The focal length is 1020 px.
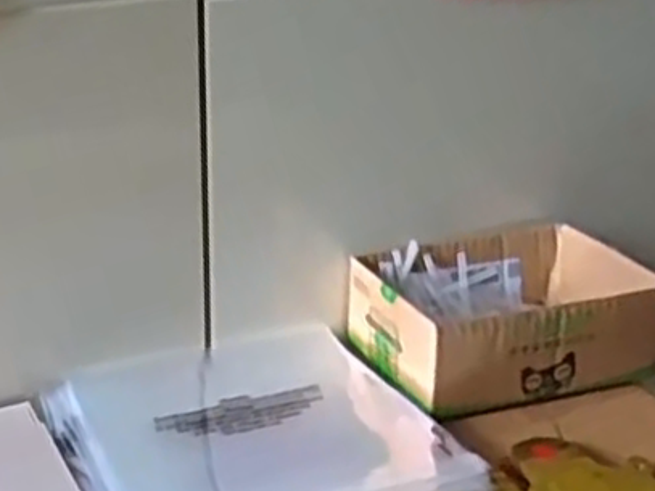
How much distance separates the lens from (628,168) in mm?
880

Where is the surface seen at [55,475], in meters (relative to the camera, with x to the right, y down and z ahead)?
(-0.161, 0.137, 0.587)

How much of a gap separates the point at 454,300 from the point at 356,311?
0.071 metres

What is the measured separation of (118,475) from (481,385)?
9.80 inches

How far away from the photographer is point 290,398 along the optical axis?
0.681m

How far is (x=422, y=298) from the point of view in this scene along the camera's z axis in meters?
0.745

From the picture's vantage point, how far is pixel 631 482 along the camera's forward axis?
622mm

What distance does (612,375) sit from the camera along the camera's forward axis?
2.348 ft

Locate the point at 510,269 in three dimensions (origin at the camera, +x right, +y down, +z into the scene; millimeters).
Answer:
(140, 19, 810)

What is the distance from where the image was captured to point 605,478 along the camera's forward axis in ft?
2.042

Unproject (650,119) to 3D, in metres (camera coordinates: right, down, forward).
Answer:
(0.258, -0.100, 0.866)

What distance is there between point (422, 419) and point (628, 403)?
0.514ft

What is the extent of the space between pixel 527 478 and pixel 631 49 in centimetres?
38.7

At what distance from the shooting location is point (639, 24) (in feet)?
2.751

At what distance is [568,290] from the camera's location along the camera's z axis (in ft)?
2.664

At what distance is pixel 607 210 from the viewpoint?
2.937 feet
